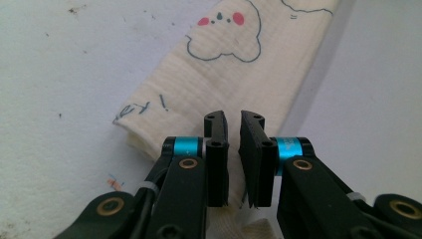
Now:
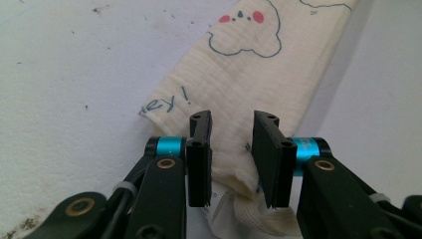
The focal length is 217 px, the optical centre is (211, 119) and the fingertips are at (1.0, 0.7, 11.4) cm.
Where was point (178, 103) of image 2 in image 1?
[156, 111]
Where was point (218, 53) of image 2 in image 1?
[197, 58]
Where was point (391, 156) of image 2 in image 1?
[369, 162]
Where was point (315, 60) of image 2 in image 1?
[296, 64]
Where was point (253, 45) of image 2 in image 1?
[233, 48]
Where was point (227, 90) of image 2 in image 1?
[208, 97]
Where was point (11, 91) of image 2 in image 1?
out of view
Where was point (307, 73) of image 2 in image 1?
[287, 77]
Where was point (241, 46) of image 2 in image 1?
[221, 50]
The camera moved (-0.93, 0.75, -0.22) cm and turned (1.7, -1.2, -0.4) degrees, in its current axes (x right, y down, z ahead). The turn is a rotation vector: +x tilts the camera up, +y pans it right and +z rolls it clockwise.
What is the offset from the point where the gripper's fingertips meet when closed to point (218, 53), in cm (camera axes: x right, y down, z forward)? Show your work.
Same point in image 1: (197, 58)
Lens distortion: small
With the camera's turn undone = (197, 58) rotated by (-1.7, 1.2, 0.4) degrees = (202, 65)
Shift in x = 202 - 218 = -16 px
Pixels from centre = 202 - 211 = -9 px
Depth = (focal length × move right - pixels from centre × move ahead) / shift = (217 × (-0.93) - (-9) × (-0.22)) / (-16) = (-201.81 - 1.98) / (-16) = -203.79 / (-16) = 12.7 cm
Right of the camera = (x - centre x) × depth / focal length = (218 - 211) × 12.7 / 217 = 0.4 cm
Down from the camera = (y - centre y) × depth / focal length = (53 - 119) × 12.7 / 217 = -3.9 cm
From the fingertips = (right, down, depth) - fingertips = (0.4, -3.9, 12.7) - (1.0, 0.7, 11.4) = (-0.6, -4.6, 1.3) cm
If I closed now, would that point be between the fingertips? no
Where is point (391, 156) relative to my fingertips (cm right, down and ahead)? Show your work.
Same point in image 1: (369, 162)
Lens distortion: small
With the camera's turn undone = (369, 162) rotated by (-1.7, 1.2, 0.4) degrees = (377, 171)
Shift in y = 171 - 156 = 15 px
Pixels from centre = 171 - 119 = 52 px
Depth = (focal length × move down - pixels from centre × move ahead) / shift = (217 × 0.75 - 52 × (-0.22)) / 15 = (162.75 - (-11.44)) / 15 = 174.19 / 15 = 11.6 cm
Right of the camera ≈ 9.8 cm
Down from the camera ≈ 2.0 cm
From the fingertips = (right, down, depth) - fingertips = (9.8, 2.0, 11.6) - (1.0, 0.7, 11.4) = (8.8, 1.3, 0.2) cm
If I closed now, would that point be between the fingertips? no
